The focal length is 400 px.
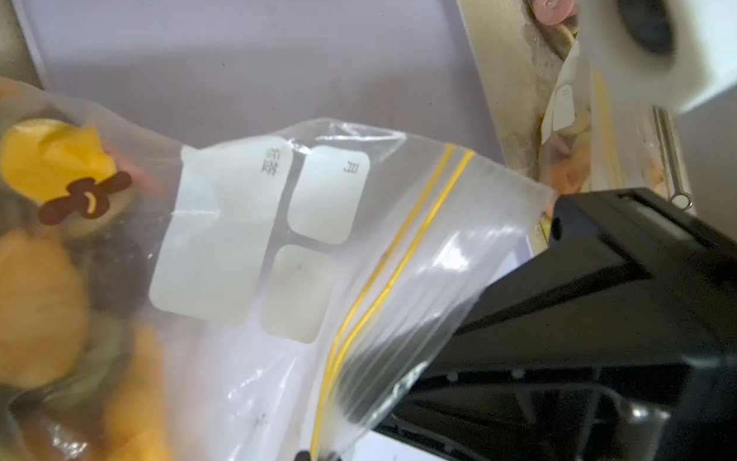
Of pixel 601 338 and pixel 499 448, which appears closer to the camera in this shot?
pixel 601 338

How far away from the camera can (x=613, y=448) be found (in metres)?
0.104

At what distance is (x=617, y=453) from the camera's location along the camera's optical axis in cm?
10.3

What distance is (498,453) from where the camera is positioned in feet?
0.366

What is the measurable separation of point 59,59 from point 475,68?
0.274m

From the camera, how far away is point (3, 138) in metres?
0.095

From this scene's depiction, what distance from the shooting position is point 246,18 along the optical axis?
0.702 ft

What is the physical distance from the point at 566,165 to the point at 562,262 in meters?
0.256

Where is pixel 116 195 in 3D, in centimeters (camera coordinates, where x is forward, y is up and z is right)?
(10.2, 0.9, -7.0)

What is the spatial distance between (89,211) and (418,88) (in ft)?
0.757

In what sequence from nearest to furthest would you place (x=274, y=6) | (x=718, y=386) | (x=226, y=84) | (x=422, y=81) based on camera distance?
(x=718, y=386) → (x=226, y=84) → (x=274, y=6) → (x=422, y=81)

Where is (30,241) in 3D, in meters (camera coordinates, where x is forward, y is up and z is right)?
(0.094, -0.003, -0.089)

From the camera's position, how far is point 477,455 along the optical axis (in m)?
0.110

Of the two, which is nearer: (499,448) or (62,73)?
(499,448)

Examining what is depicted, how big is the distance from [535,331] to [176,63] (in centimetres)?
18.8

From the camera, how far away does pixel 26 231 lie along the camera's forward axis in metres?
0.092

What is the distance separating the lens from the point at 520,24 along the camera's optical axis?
1.236 feet

